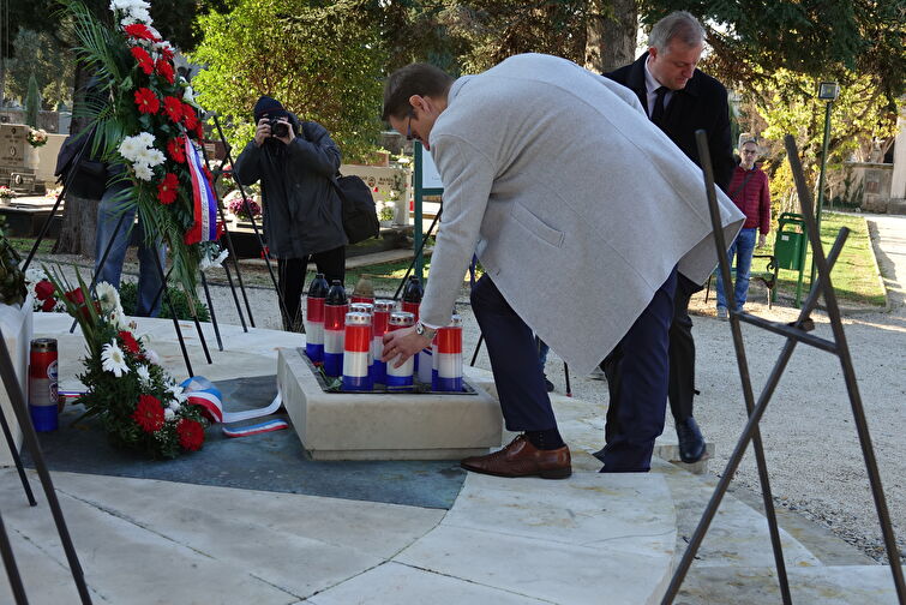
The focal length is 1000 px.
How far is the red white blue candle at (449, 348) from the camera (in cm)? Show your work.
Edges: (453, 315), (453, 392)
True span ≈ 26.8 cm
Span in the image = 392 − 315 = 77 px
Distance from the camera = focal length × true span ÷ span in the image = 1000 × 26.8 ÷ 77 = 348.1 cm
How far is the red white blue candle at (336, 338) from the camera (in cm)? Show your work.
Edges: (337, 287), (332, 378)
True span ≈ 33.2 cm
Span in the image = √((337 − 332)² + (378 − 287)²) = 91 px
Distance from the camera = focal length × true span ÷ span in the image = 1000 × 33.2 ÷ 91 = 364.8 cm
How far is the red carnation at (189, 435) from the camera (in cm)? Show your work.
Edges: (190, 418), (190, 451)
True span ≈ 11.1 cm
Span in the image = 451 − 418 = 33 px
Distance from the camera = focal length × true span ÷ span in the image = 1000 × 11.1 ÷ 33 = 336.4 cm
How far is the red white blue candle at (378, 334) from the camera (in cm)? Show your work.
Edges: (383, 300), (374, 386)
True span ≈ 31.0 cm
Span in the image = √((383 − 374)² + (386 − 300)²) = 86 px
Distance from the camera = focal length × true span ÷ span in the image = 1000 × 31.0 ÷ 86 = 360.5 cm
